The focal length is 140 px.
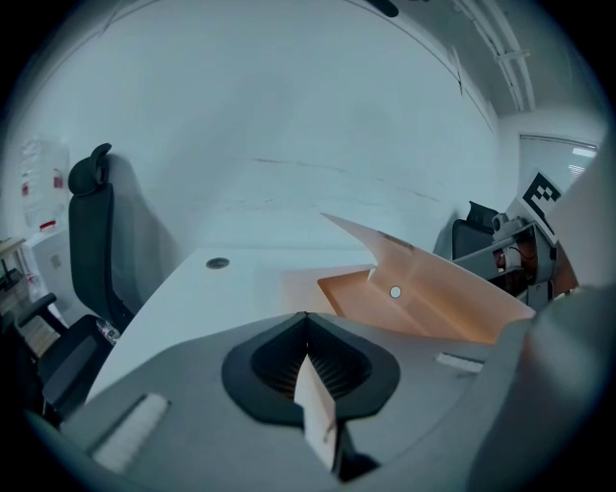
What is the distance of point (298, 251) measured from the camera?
54.4 cm

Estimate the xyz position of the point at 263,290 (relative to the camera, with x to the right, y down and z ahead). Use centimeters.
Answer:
(-10.2, 11.2, 32.1)

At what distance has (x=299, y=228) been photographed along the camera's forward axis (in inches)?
21.17

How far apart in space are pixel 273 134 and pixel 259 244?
0.387m

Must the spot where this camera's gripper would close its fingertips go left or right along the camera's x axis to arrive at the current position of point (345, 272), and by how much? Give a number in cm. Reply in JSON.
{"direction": "right", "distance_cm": 7.4}

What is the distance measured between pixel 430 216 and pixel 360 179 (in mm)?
555

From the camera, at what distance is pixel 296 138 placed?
0.427m

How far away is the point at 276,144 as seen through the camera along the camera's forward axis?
419mm

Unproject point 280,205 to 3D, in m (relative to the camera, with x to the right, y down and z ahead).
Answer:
(-0.093, -0.133, 0.493)

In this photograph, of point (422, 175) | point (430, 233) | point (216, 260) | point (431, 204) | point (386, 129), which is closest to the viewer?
point (216, 260)

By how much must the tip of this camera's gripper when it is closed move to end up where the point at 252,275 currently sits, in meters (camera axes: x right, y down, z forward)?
(-0.152, 0.033, 0.257)

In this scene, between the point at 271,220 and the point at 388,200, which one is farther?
the point at 388,200

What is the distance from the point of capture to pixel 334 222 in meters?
0.556

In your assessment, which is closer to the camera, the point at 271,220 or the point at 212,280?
the point at 212,280

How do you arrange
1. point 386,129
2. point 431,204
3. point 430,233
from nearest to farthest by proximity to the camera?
point 386,129
point 431,204
point 430,233

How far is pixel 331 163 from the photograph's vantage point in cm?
48.4

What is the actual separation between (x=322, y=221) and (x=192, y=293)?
470mm

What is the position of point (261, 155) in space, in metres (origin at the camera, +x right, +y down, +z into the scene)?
(-0.149, -0.287, 0.420)

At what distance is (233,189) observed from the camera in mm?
436

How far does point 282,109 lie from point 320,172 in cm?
25.7

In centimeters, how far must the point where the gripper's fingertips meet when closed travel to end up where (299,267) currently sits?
33.0

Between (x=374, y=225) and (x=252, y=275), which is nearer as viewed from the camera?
(x=252, y=275)

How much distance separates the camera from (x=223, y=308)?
250 millimetres

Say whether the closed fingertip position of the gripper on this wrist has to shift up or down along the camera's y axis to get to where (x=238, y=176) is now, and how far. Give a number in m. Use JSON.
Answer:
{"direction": "up", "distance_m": 0.272}

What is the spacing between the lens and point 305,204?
51.3cm

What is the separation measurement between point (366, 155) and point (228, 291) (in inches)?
25.50

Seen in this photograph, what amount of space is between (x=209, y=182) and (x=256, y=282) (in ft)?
1.197
